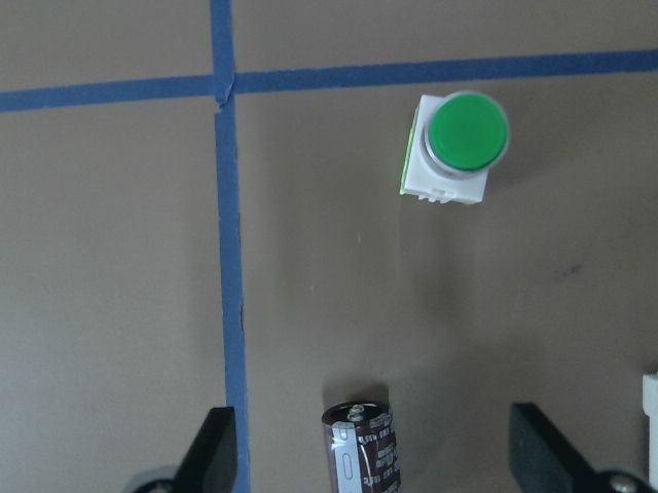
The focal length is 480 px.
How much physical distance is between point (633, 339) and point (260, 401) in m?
0.169

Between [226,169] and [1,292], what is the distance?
0.125 m

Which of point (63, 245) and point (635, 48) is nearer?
point (635, 48)

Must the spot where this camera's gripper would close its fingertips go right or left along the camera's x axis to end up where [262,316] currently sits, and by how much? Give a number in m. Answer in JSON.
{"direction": "left", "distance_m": 0.045}

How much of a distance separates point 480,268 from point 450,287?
1.6cm

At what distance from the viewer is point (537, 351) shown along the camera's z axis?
0.211 meters

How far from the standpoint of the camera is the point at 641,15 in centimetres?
20.6

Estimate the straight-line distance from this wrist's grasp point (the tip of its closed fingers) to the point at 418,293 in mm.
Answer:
71

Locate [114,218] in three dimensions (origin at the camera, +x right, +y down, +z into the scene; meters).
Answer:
(-0.103, -0.013, 0.224)

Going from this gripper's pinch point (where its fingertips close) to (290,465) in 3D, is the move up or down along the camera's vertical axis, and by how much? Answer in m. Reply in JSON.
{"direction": "down", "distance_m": 0.044}

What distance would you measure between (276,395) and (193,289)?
0.206ft

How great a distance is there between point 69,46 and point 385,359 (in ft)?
0.684

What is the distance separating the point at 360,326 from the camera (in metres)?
0.217

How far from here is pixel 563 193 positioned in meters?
0.209

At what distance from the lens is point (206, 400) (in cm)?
22.2

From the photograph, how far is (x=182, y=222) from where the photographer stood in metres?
0.222

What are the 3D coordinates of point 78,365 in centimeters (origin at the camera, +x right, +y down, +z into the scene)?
(-12.2, 5.7, 22.7)

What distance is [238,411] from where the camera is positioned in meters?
0.221

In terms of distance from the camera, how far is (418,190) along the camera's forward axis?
0.593 ft

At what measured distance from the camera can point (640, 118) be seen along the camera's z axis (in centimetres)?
20.6

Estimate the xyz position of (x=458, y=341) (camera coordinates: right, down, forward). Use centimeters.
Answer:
(5.6, 4.3, 21.4)

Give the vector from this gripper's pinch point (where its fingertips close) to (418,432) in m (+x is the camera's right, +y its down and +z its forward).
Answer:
(0.027, 0.027, 0.055)

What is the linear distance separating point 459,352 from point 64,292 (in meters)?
0.187
